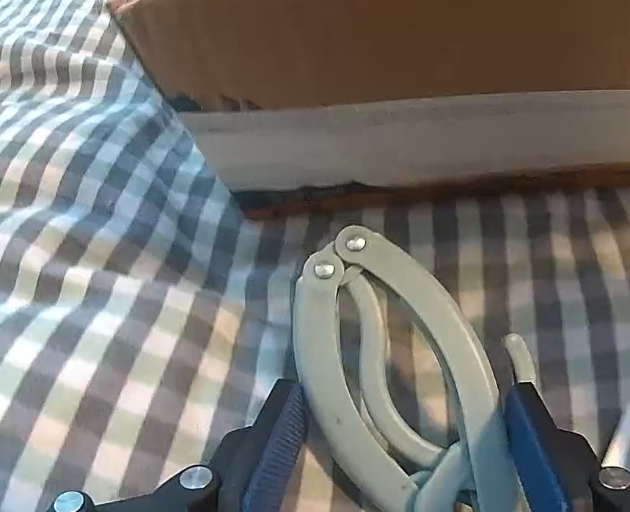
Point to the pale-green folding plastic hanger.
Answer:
[399,399]

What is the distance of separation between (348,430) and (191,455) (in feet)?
0.137

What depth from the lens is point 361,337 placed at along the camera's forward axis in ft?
0.382

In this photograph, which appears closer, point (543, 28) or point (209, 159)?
point (543, 28)

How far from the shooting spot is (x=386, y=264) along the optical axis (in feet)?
0.396

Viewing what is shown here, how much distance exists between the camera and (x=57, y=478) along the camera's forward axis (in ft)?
0.293

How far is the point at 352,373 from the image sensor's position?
0.389 feet

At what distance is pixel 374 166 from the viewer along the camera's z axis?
11.8 cm

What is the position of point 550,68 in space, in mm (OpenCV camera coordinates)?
(50, -43, 84)

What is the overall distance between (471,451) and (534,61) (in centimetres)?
9.0

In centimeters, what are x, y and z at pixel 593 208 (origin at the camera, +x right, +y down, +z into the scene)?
(9.9, -1.8, 13.9)

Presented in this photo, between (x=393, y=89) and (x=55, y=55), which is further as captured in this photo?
(x=55, y=55)

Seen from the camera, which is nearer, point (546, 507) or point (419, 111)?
point (546, 507)

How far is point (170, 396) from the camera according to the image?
0.380 ft

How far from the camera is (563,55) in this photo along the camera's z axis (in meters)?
0.080

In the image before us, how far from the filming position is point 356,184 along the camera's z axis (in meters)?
0.126

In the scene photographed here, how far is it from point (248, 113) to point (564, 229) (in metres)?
0.111

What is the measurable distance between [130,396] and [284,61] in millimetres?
92

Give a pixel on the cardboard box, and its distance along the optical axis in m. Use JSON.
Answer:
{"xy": [464, 17], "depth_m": 0.076}
